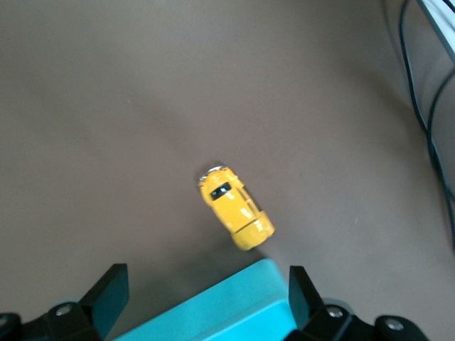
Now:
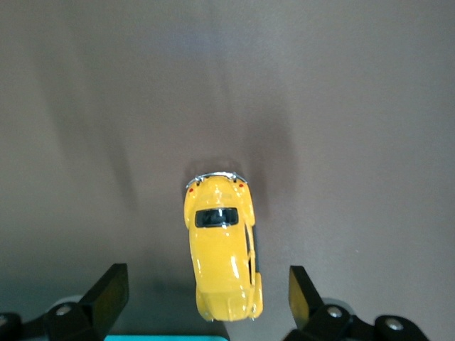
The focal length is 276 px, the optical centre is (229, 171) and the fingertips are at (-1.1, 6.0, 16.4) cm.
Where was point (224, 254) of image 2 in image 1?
[234, 207]
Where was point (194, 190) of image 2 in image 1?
[203, 185]
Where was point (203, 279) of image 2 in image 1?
[232, 228]
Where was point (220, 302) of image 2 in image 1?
[245, 234]
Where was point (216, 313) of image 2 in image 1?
[248, 242]
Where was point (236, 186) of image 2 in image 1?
[222, 171]
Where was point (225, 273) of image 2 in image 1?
[243, 219]
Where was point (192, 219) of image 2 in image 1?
[209, 200]
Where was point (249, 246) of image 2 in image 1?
[245, 197]
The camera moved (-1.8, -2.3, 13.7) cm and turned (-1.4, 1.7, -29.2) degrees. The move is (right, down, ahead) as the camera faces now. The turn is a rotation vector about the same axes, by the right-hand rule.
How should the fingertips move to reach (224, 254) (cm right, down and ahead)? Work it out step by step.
In image 1: (234, 207)
Lens distortion: small
With the camera's turn undone = (234, 207) rotated by (1.4, -1.7, 29.2) degrees = (210, 196)
Disparity in y = 196 - 254 = -58 px
Pixels from centre = 196 - 171 = 25 px
Depth = (focal length * move down - pixels from centre * move ahead) / disparity = (276 * (-2.3) - 25 * 13.7) / (-58) = (-634.8 - 342.5) / (-58) = -977.3 / (-58) = 16.8 cm
Right of the camera = (x - centre x) * depth / focal length = (224 - 229) * 16.8 / 276 = -0.3 cm
Down from the camera = (y - centre y) * depth / focal length = (254 - 171) * 16.8 / 276 = 5.1 cm
From the fingertips = (right, down, depth) - fingertips = (-0.3, 5.1, 16.8) - (-1.1, 6.0, 16.4) = (0.8, -0.9, 0.4) cm
Is that point where the fingertips would close? maybe
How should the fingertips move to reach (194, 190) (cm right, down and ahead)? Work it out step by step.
In image 1: (203, 185)
Lens distortion: small
With the camera's turn undone = (203, 185) rotated by (1.4, -1.7, 29.2) degrees = (193, 162)
Disparity in y = 162 - 190 = -28 px
Pixels from centre = 162 - 171 = -9 px
Depth = (focal length * move down - pixels from centre * move ahead) / disparity = (276 * (-2.3) - (-9) * 13.7) / (-28) = (-634.8 - (-123.3)) / (-28) = -511.5 / (-28) = 18.3 cm
Right of the camera = (x - centre x) * depth / focal length = (194 - 229) * 18.3 / 276 = -2.3 cm
Down from the camera = (y - centre y) * depth / focal length = (190 - 171) * 18.3 / 276 = 1.3 cm
From the fingertips = (right, down, depth) - fingertips = (-2.3, 1.3, 18.3) - (-1.1, 6.0, 16.4) = (-1.2, -4.7, 1.9) cm
Is that point where the fingertips would close? no
